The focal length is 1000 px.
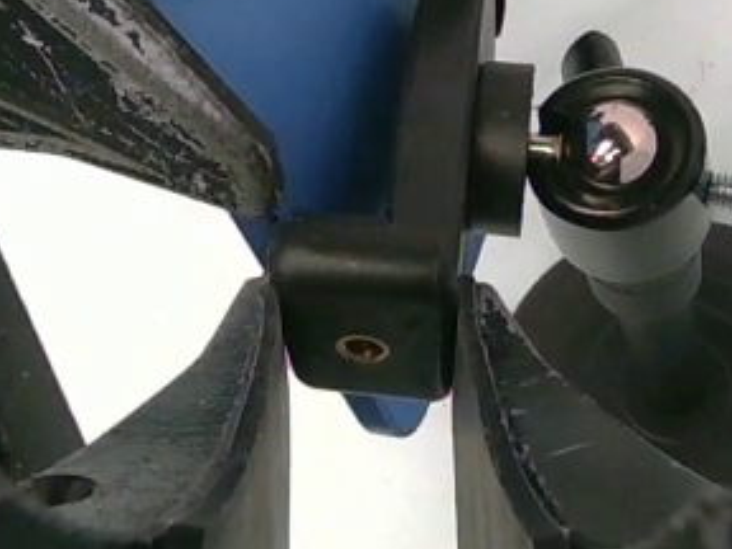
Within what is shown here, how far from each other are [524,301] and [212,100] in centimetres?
22.2

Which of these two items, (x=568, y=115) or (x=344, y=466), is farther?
(x=344, y=466)

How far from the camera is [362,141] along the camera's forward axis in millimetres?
150

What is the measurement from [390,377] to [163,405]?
5.0 cm

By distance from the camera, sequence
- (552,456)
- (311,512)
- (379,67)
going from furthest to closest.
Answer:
(311,512) → (379,67) → (552,456)

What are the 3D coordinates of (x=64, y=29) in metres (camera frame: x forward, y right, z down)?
(0.105, -0.032, -0.026)

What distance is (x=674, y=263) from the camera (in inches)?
6.59

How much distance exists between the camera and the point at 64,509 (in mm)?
70

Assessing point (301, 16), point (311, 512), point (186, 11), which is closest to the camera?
point (186, 11)

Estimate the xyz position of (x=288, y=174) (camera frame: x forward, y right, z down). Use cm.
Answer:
(13.3, -1.0, -1.4)

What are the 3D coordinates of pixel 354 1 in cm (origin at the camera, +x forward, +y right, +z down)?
(14.3, -0.2, -4.0)

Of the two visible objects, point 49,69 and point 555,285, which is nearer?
point 49,69

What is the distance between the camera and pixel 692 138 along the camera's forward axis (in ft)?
0.481

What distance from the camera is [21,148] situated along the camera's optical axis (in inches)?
5.10

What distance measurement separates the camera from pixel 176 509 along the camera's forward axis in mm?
69

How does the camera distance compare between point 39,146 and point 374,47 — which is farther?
point 374,47

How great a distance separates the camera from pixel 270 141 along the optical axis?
11.6 centimetres

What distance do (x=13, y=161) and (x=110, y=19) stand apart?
0.358m

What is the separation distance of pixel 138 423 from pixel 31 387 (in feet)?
1.049

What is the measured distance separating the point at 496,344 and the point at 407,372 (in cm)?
2.9

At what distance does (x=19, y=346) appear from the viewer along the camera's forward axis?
1.320 feet

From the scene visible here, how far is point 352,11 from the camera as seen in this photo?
144 mm

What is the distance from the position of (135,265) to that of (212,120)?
293mm
